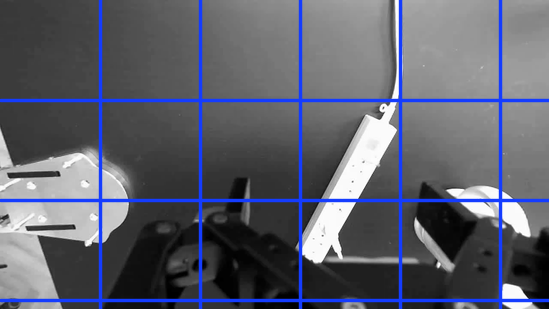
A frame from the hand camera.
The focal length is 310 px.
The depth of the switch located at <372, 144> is 55.2 cm.
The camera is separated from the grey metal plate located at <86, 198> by 60.0 cm.
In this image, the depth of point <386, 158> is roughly 59.3 cm.
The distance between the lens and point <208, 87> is 54.5 cm.
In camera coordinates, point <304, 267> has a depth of 8.4 cm.
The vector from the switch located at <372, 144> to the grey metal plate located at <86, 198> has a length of 54.3 cm.
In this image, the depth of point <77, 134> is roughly 57.4 cm.
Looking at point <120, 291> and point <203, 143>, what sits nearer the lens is point <120, 291>.
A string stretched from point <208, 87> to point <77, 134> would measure 25.8 cm.
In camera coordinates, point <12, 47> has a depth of 52.1 cm.
